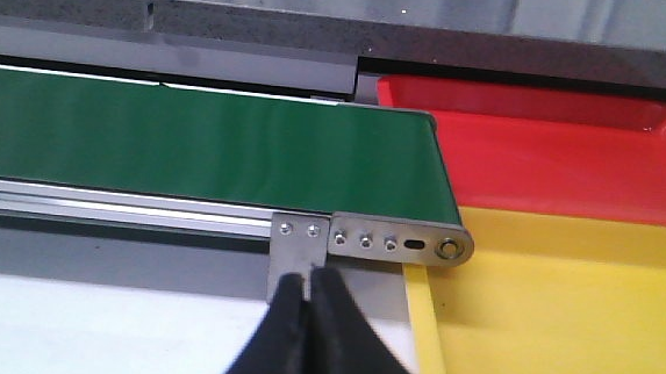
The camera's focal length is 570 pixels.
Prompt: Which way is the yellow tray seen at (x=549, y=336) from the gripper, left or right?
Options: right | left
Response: right

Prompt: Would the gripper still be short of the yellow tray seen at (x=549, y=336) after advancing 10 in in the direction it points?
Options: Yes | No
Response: No

